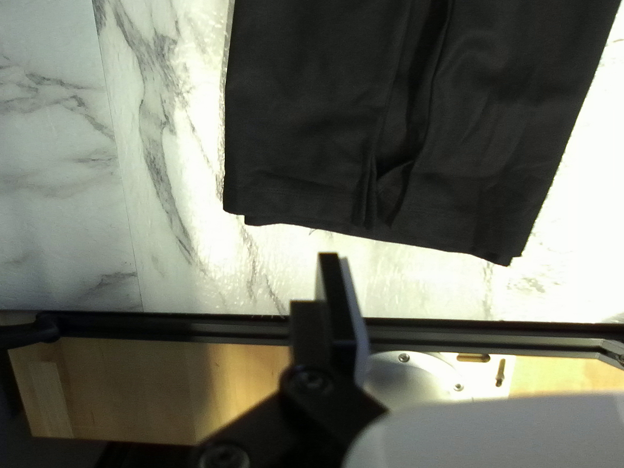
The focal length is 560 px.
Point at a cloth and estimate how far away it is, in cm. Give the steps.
Pixel: (406, 88)
Edges: (225, 121), (572, 126)
Span in the image = sqrt((572 - 225)^2 + (126 - 121)^2) = 347 px
True span: about 23.8 cm
Depth = focal length * true span / span in the image = 560 * 23.8 / 347 = 38.4 cm
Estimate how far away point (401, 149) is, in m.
0.403
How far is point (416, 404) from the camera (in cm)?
43.3
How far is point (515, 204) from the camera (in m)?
0.405
